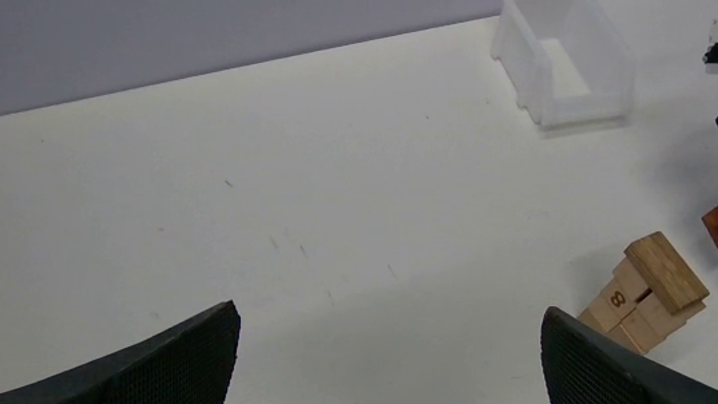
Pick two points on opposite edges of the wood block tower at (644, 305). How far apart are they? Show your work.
True size ≈ 6.4 cm
Edge pixels: (615, 269), (669, 335)
Size in the image = √((669 - 615)² + (335 - 269)²) = 85 px
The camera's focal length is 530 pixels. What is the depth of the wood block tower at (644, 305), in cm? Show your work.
Distance from the camera = focal length · true size / size in the image = 530 · 6.4 / 85 = 39.9 cm
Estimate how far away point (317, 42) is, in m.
0.638
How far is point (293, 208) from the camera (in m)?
0.534
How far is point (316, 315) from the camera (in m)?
0.480
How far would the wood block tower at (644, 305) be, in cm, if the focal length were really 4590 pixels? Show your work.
Distance from the camera = focal length · true size / size in the image = 4590 · 6.4 / 85 = 345.6 cm
